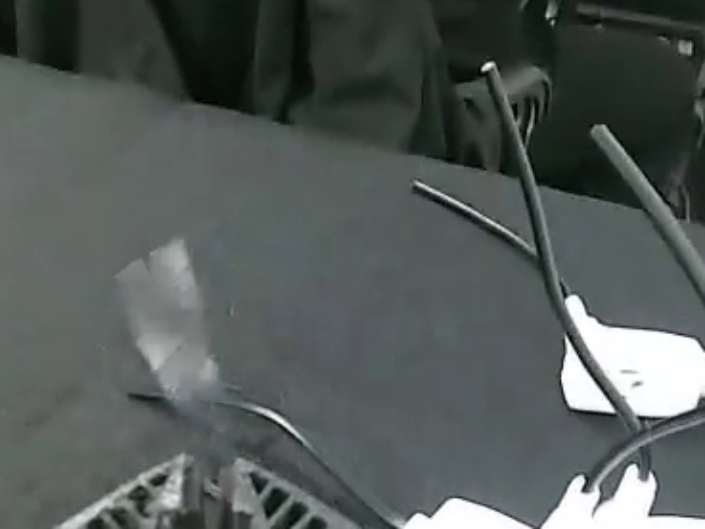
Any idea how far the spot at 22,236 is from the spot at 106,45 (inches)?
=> Approximately 10.1 inches.
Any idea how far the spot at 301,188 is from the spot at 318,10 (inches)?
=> Approximately 6.6 inches.
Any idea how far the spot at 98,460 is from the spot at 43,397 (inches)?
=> Approximately 1.6 inches.
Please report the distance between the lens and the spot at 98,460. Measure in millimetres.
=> It's roughly 302 millimetres from the lens.
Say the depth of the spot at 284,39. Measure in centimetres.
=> 59.4 centimetres from the camera.
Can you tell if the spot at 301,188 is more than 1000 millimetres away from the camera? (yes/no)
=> No.
